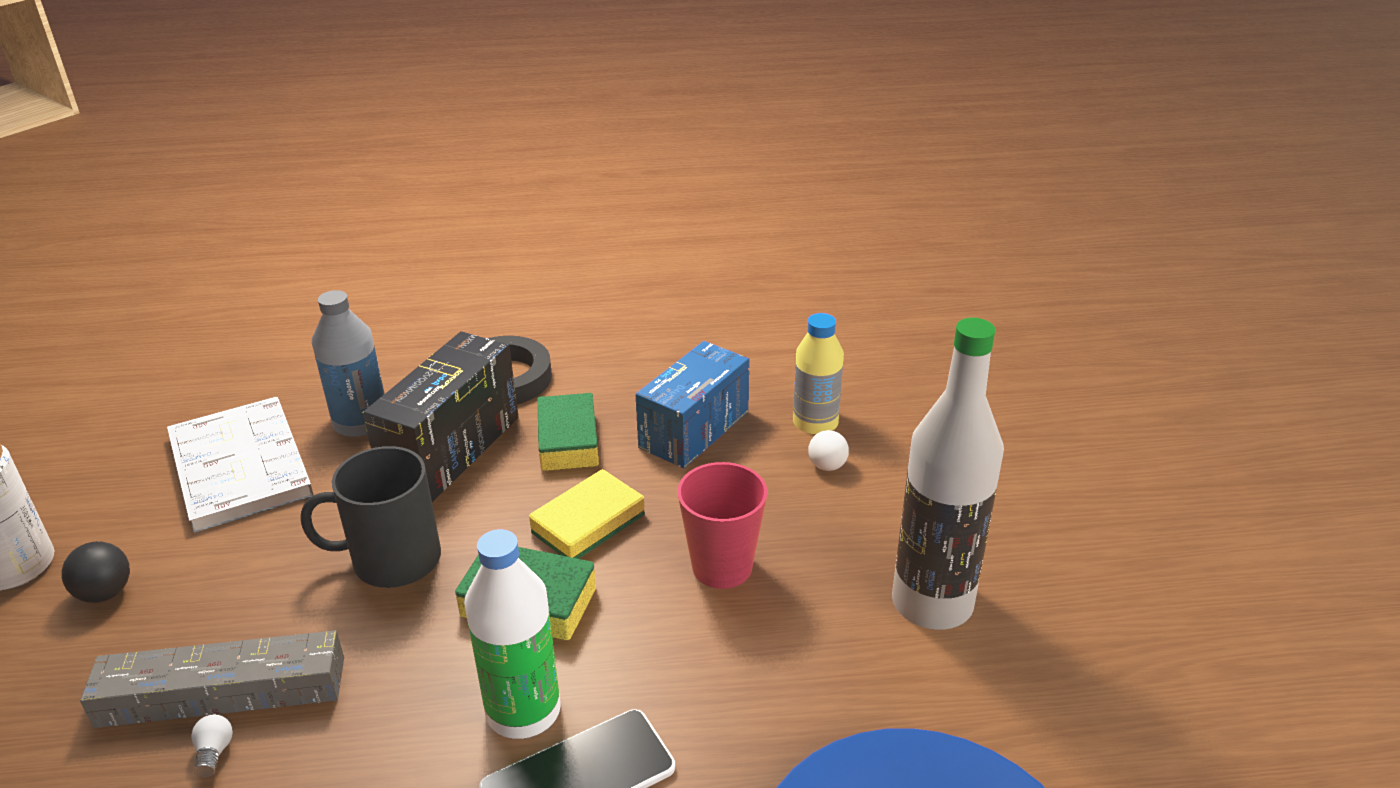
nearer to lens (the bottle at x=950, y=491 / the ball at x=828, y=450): bottle
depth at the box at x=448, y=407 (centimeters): 115.9
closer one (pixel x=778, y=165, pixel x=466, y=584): pixel x=466, y=584
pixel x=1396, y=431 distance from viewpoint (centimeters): 125.9
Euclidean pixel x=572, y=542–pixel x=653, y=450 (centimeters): 17.9
